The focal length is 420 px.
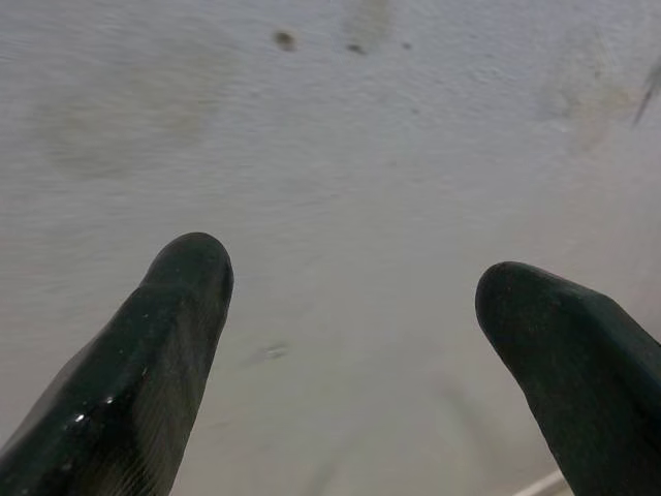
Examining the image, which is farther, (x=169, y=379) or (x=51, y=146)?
(x=51, y=146)

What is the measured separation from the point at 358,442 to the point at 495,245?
21.9 cm

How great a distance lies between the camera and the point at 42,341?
0.199 m

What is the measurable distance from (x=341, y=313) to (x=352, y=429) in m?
0.148

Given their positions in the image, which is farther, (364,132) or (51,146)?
(364,132)

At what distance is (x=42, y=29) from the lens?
13.7cm

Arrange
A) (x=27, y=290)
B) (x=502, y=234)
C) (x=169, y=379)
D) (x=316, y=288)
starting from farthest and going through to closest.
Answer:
1. (x=502, y=234)
2. (x=316, y=288)
3. (x=27, y=290)
4. (x=169, y=379)

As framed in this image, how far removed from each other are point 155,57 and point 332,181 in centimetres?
9.6

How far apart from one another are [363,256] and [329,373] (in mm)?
103

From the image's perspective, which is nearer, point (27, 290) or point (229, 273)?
point (229, 273)

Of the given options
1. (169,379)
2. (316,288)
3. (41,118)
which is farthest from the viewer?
(316,288)

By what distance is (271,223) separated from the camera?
0.214 m

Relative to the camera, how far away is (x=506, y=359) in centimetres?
9.4

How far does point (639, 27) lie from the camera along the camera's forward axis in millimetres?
244

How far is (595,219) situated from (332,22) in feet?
0.926

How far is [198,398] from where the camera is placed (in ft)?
0.280

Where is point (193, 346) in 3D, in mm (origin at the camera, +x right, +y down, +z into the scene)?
(-25, 18, 77)

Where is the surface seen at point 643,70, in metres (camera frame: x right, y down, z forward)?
(0.203, -0.114, 0.266)

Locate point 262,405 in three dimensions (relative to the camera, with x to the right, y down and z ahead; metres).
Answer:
(-0.047, 0.111, 0.294)

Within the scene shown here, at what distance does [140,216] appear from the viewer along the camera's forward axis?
0.606 feet

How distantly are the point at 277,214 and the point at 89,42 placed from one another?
0.104 m

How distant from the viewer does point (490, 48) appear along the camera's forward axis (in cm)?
20.9

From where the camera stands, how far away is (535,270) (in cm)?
8.7
